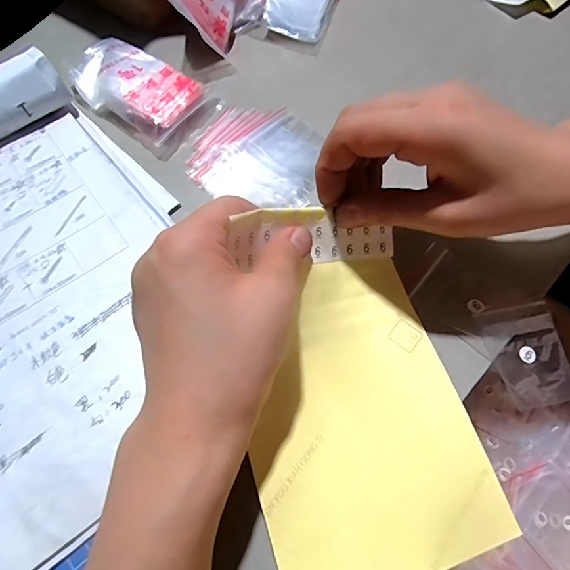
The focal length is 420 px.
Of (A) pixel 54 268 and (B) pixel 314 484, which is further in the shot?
(A) pixel 54 268

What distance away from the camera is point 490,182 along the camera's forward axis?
19.5cm

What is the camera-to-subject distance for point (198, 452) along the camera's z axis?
159 mm

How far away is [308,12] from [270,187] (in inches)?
7.68

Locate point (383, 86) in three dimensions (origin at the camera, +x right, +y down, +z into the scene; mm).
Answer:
(84, -169, 357)

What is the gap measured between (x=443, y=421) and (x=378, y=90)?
270 mm

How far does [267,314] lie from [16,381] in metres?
0.165

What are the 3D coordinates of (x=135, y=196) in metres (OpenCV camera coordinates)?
(-0.106, -0.063, 0.296)

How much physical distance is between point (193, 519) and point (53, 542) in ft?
0.355

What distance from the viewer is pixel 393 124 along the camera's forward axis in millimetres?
198

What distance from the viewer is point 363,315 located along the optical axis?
257 mm

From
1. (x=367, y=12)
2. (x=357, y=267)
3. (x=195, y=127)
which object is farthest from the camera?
(x=367, y=12)

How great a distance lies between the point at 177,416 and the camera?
0.165 metres

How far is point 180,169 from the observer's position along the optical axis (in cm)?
31.8

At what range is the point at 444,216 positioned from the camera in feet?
0.692

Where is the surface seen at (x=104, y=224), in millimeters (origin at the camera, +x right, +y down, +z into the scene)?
(-123, -41, 285)

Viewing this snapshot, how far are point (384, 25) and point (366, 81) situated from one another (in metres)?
0.080

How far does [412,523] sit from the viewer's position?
215mm

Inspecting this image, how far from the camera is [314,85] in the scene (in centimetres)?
35.9

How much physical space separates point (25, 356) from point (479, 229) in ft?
0.863

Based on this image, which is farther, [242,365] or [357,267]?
[357,267]

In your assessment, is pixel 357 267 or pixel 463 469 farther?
pixel 357 267

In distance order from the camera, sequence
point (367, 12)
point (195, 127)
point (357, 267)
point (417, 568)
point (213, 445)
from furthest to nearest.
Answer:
point (367, 12) > point (195, 127) > point (357, 267) > point (417, 568) > point (213, 445)
